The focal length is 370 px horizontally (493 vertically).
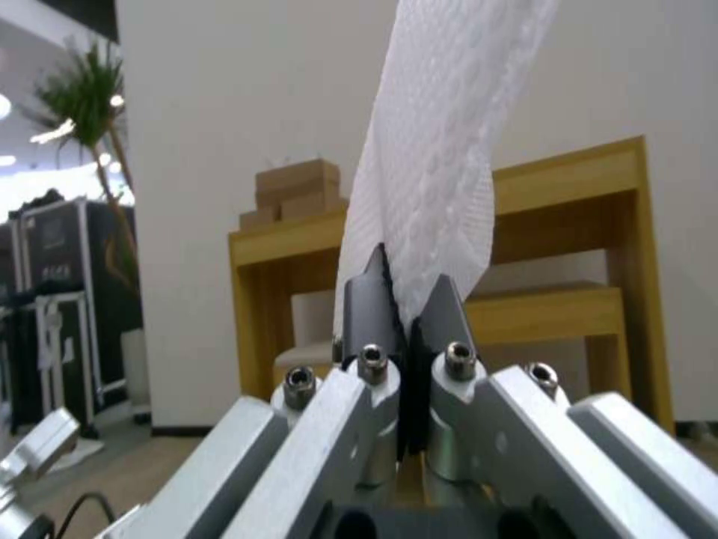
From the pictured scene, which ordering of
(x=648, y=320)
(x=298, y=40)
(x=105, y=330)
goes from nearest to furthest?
1. (x=648, y=320)
2. (x=298, y=40)
3. (x=105, y=330)

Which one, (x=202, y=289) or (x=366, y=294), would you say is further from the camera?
(x=202, y=289)

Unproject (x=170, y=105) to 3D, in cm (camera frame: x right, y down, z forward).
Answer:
(-111.2, -72.5, 215.7)

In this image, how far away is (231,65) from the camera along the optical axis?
1986mm

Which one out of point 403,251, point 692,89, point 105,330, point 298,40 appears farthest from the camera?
point 105,330

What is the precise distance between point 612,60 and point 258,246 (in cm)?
139.1

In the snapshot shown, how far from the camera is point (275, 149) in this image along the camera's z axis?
1907mm

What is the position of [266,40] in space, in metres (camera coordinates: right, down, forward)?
(-0.477, -0.892, 1.900)

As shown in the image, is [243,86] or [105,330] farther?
[105,330]

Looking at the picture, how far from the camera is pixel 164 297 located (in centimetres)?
222.7

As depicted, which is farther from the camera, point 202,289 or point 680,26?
point 202,289

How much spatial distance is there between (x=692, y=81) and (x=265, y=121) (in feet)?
5.817

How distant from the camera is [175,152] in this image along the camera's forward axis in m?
2.153

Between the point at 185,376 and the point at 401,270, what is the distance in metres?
2.374

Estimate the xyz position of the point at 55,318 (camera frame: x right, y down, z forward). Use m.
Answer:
(-2.045, 0.253, 2.465)

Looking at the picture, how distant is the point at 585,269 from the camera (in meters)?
1.396

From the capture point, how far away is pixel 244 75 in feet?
6.414

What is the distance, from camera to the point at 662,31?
127.7 cm

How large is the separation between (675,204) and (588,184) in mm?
557

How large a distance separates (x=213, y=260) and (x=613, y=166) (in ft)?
6.168

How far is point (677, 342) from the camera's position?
1.295 m

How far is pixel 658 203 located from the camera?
1.285 m

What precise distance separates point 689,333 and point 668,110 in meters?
0.594
